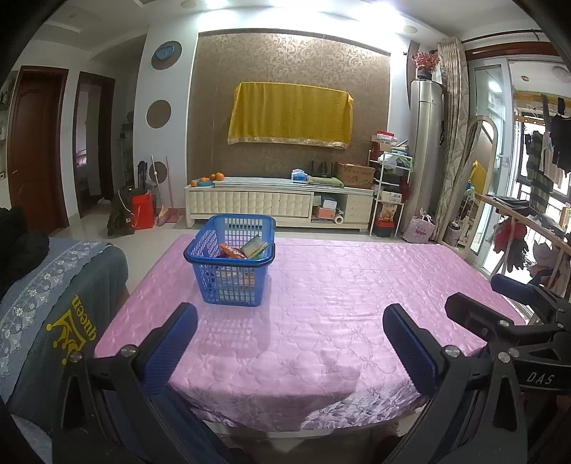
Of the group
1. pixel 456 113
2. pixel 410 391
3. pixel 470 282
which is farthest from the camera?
pixel 456 113

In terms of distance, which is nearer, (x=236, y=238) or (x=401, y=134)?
(x=236, y=238)

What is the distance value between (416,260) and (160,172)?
7.290 ft

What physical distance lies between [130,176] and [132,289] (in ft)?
7.56

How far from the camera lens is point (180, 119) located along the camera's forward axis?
5.363ft

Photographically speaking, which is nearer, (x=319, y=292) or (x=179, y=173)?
(x=319, y=292)

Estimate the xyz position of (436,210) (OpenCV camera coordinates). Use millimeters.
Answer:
(1491, -326, 1840)

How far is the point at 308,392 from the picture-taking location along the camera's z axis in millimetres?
286

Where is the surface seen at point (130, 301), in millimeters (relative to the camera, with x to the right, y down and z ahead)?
(-356, 132, 383)

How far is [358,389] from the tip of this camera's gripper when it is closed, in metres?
0.29

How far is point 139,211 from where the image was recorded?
164.4 centimetres

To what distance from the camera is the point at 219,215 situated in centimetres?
56.7

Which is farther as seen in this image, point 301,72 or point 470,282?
point 301,72

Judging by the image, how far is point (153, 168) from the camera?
1.79 metres

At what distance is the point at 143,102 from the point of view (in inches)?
57.51

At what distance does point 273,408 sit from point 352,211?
180.6 centimetres

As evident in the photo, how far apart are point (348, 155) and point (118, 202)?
2.19 metres

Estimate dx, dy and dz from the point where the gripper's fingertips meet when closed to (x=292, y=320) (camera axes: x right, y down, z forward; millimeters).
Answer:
(8, 127, 303)

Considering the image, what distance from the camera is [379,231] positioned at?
1.93 metres

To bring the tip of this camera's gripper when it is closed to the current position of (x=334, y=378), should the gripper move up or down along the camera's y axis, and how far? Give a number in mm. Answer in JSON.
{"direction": "down", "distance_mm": 195}

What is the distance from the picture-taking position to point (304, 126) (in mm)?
1776

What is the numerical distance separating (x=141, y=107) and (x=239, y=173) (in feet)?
4.22

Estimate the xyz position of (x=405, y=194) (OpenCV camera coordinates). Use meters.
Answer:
(1.070, -0.436, 1.777)

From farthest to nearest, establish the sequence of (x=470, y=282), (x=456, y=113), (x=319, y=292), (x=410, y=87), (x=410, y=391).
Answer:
(x=410, y=87)
(x=456, y=113)
(x=470, y=282)
(x=319, y=292)
(x=410, y=391)

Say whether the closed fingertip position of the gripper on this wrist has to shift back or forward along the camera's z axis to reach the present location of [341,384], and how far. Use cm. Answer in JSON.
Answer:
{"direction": "forward", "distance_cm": 17.2}

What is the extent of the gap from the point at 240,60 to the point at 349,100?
1091mm

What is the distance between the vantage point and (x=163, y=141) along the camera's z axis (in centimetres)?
170.5
